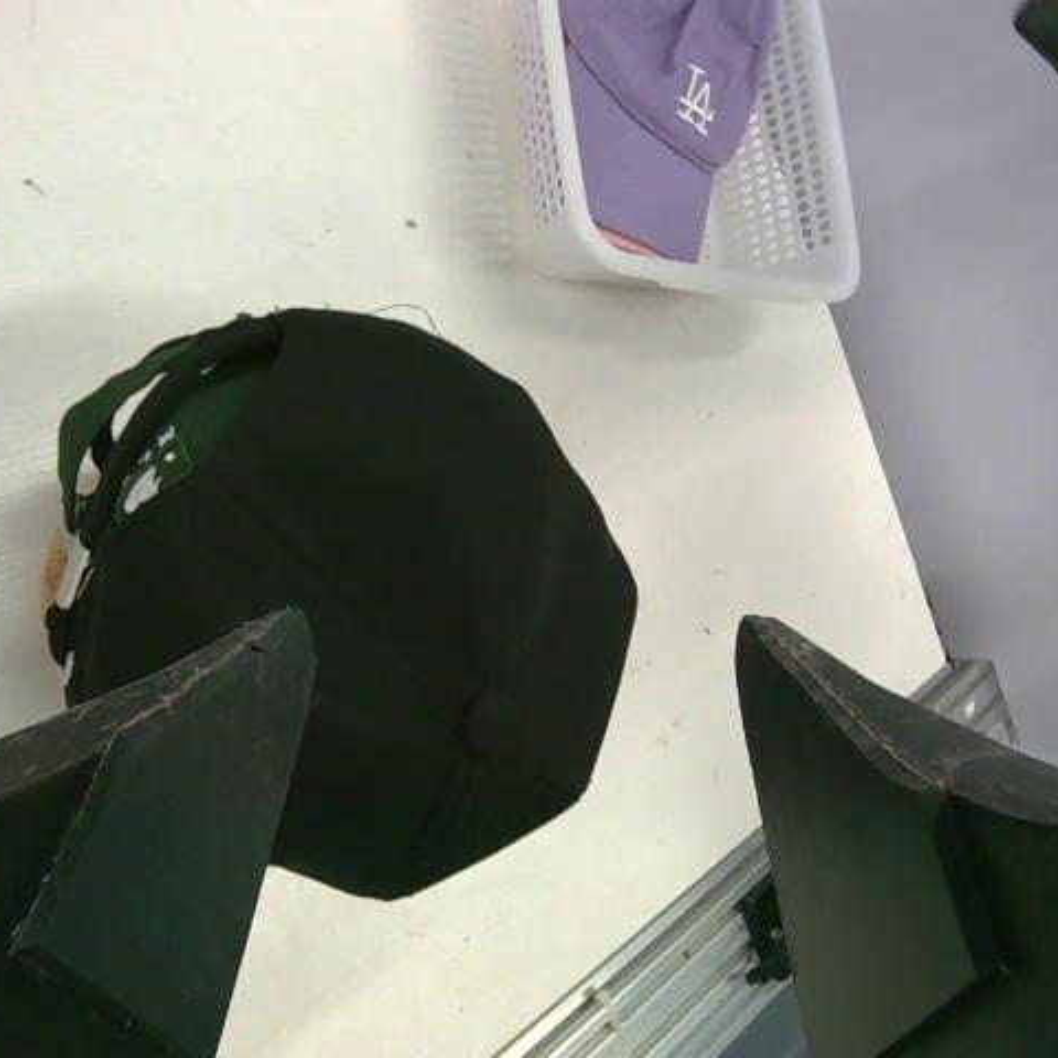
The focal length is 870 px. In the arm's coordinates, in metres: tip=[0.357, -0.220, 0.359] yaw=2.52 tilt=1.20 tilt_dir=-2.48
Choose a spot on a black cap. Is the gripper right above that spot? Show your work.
Black cap: at (327, 463)
Going straight down, the gripper lands at: (135, 693)
Offset right in the picture ≈ -0.003 m
Offset up in the picture ≈ 0.053 m
Picture right, in the arm's axes = (cos(yaw), sin(yaw)) = (cos(2.52), sin(2.52)) = (-0.813, 0.582)
Picture up, in the arm's axes = (-sin(yaw), cos(yaw)) = (-0.582, -0.813)
Move = offset right * picture right + offset up * picture up = -0.003 * (-0.813, 0.582) + 0.053 * (-0.582, -0.813) = (-0.028, -0.045) m
New position = tip + move = (0.357, -0.220) + (-0.028, -0.045) = (0.329, -0.265) m
Length of the move = sqrt((-0.028)^2 + (-0.045)^2) = 0.053 m
Lined up (within 0.02 m)? 0.053 >= 0.02, so no
